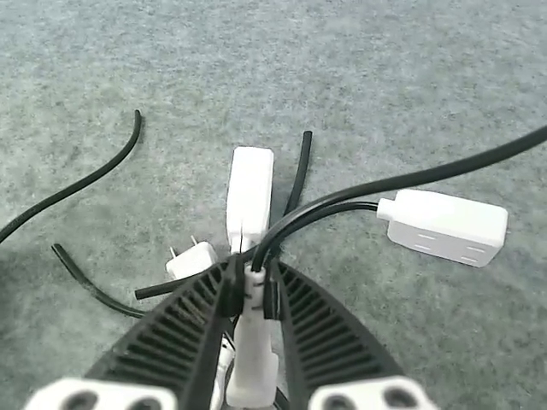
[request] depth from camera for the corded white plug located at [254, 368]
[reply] 12.7 cm
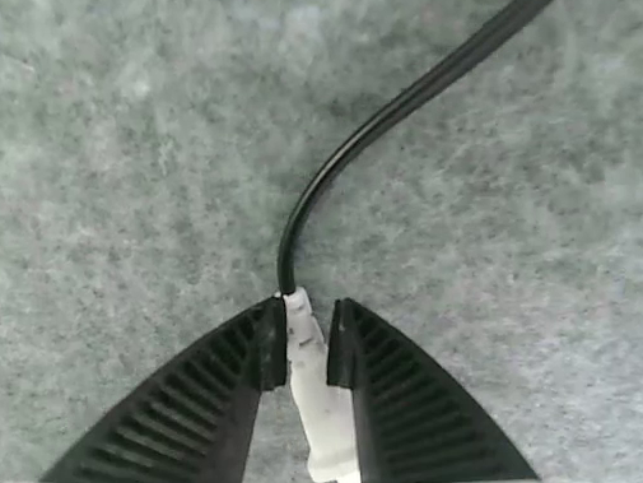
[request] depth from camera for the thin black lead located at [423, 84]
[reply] 10.9 cm
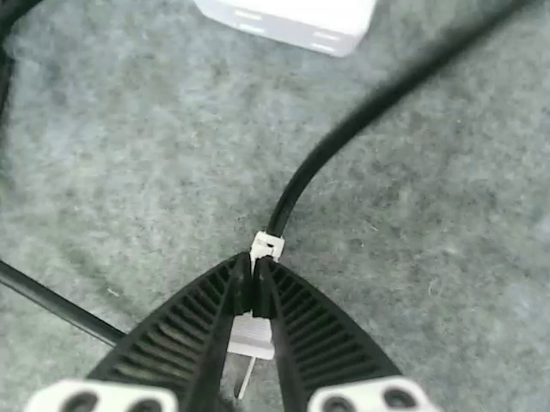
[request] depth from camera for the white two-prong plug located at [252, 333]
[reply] 12.4 cm
